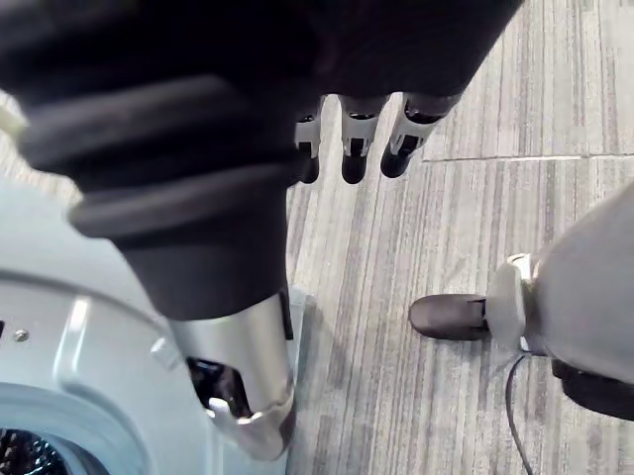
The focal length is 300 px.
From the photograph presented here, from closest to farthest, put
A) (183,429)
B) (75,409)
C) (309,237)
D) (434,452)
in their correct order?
1. (75,409)
2. (183,429)
3. (434,452)
4. (309,237)

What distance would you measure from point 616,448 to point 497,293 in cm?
32.9

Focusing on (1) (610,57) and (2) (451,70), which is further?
(1) (610,57)

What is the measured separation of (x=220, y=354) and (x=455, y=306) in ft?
1.494

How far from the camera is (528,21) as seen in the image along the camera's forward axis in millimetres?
575

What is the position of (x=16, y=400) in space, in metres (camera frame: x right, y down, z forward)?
(-0.170, 0.088, 0.169)

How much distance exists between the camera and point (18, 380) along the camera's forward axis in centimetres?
16.9

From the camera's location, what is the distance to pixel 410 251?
532 millimetres

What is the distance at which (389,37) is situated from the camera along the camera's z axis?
0.196 feet

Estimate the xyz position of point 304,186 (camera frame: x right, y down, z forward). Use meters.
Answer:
(-0.009, -0.137, 0.653)

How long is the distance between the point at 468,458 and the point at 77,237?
54.5 centimetres

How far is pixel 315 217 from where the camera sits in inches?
24.42

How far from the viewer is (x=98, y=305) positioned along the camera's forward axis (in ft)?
0.672

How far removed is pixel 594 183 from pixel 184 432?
652 millimetres

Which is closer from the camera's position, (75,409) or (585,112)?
(75,409)

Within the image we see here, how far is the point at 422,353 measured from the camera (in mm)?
482

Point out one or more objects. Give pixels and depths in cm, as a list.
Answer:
- floor [446,227]: 52.4 cm

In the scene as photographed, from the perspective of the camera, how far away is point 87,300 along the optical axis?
199mm
